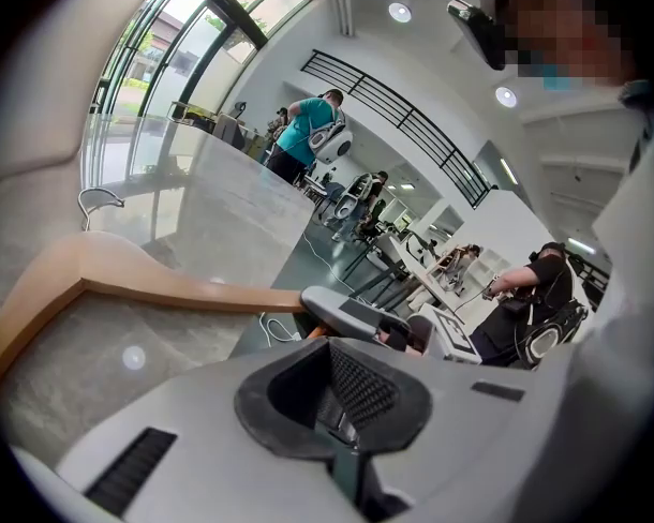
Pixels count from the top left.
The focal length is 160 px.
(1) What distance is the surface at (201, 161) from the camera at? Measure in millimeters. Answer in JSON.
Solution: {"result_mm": 258}
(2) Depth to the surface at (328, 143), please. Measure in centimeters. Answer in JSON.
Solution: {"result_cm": 129.4}
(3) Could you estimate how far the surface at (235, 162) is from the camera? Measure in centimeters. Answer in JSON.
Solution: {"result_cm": 38.2}
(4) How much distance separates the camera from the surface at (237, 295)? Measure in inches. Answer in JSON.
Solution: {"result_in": 4.5}
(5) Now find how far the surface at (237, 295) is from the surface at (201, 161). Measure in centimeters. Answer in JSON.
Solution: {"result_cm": 34.5}
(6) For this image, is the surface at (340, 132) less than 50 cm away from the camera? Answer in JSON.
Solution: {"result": false}
